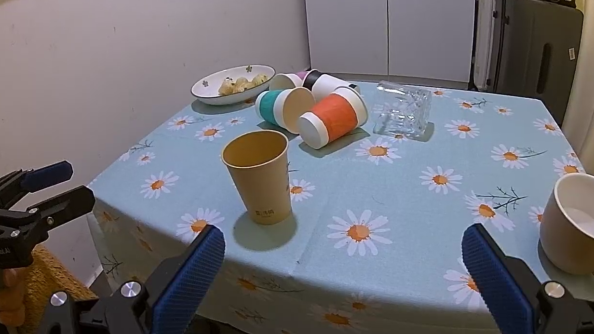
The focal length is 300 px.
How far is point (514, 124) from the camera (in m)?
0.475
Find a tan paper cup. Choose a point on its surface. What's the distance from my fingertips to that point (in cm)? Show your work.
Where the fingertips would meet: at (343, 229), depth ≈ 12.9 cm
Tan paper cup: at (261, 181), depth ≈ 27.9 cm
Forward = object depth − fingertip depth = 27.9 − 12.9 = 15.0 cm
Right of the fingertips ≈ -7.9 cm
Down from the fingertips ≈ -0.4 cm
Distance = √(forward² + right² + down²) = √(15.0² + (-7.9)² + (-0.4)²) = 17.0 cm
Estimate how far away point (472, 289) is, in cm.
22.9
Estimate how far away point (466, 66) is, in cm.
159.9
